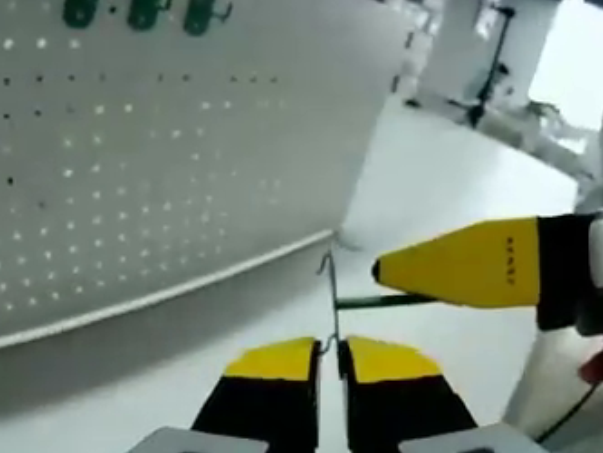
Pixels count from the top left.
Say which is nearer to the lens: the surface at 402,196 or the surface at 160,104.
surface at 160,104

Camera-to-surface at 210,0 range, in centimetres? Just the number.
27.1

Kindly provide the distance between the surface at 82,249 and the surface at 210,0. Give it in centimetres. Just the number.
24.8

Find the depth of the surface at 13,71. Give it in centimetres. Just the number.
19.3

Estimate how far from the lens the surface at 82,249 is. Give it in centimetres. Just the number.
31.7

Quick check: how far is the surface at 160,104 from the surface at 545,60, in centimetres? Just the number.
551.6

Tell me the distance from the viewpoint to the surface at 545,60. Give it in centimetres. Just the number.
410.2

